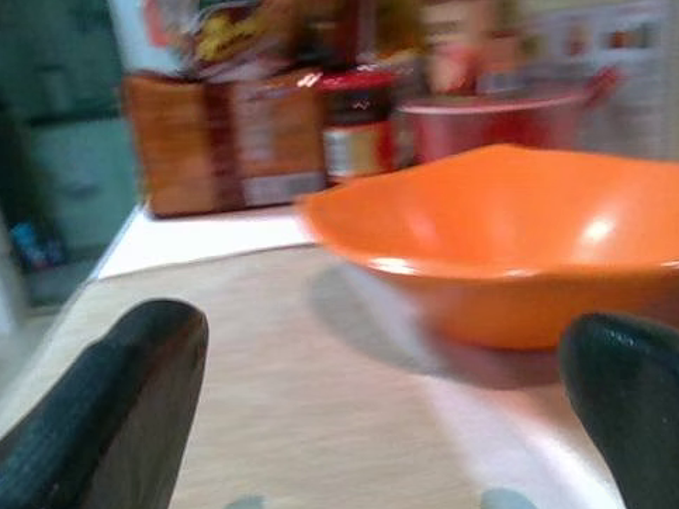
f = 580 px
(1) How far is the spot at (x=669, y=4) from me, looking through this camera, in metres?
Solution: 0.421 metres from the camera.
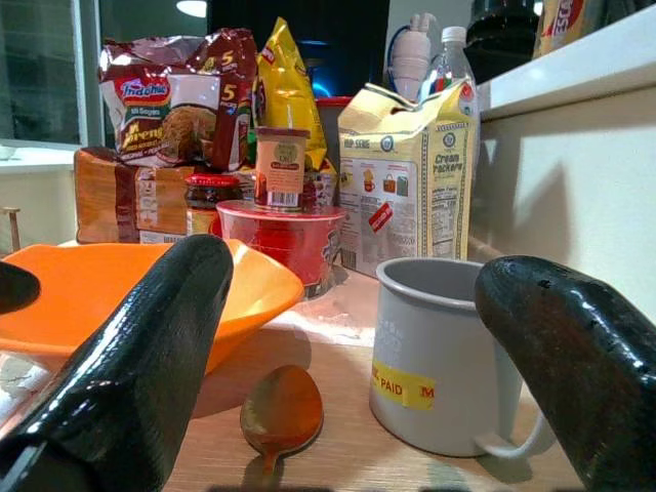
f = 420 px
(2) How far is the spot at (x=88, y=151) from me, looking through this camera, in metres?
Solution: 0.535 metres from the camera.
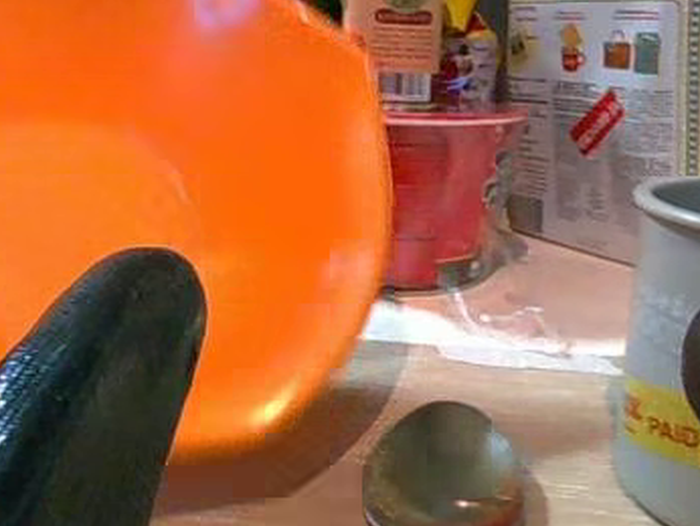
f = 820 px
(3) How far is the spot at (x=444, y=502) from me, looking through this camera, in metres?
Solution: 0.203 metres from the camera.
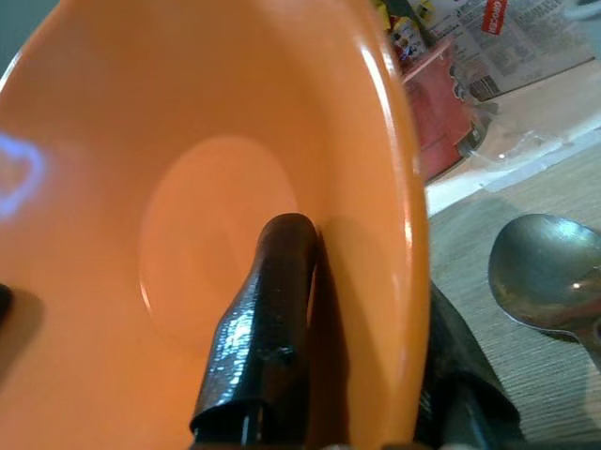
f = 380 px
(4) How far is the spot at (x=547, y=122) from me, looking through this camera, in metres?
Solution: 0.263 metres from the camera.
